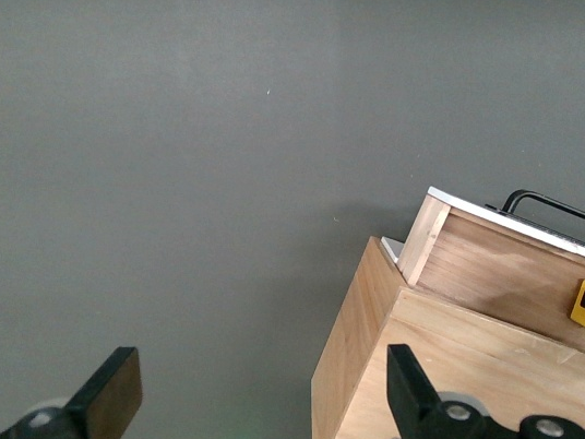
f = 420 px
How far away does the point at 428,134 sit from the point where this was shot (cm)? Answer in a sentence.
In camera coordinates, the point at 428,134 has a depth of 58.9cm.
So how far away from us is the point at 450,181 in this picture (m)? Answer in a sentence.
The camera is separated from the point at 450,181 by 0.601m.
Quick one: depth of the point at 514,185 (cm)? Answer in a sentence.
The depth of the point at 514,185 is 59.8cm.
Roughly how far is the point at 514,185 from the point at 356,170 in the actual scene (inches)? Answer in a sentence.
The vector from the point at 514,185 to the point at 356,170 has a length of 8.9in.
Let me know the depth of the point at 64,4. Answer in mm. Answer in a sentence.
The camera is separated from the point at 64,4 by 570mm.
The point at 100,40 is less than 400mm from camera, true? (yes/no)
No.
